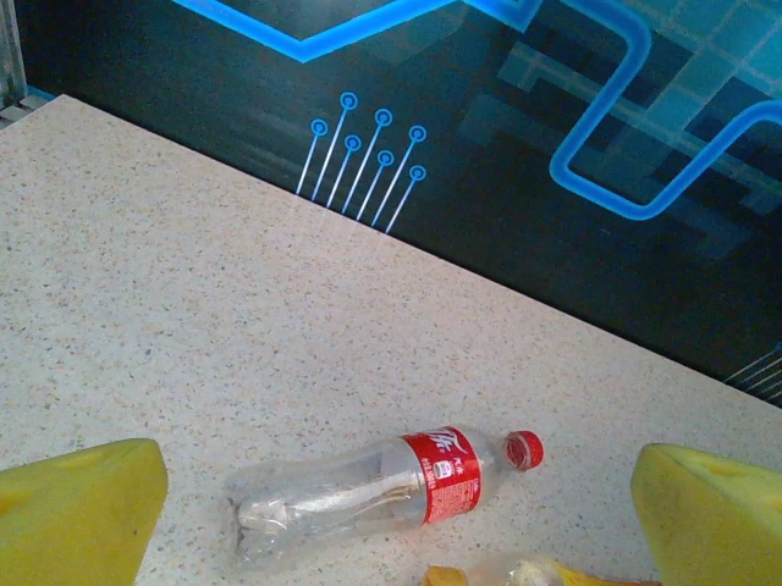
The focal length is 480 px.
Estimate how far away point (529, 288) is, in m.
0.58
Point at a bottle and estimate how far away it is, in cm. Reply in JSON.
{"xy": [408, 481], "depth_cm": 30.6}
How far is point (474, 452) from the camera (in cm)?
33.3
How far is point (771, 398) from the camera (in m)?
0.65
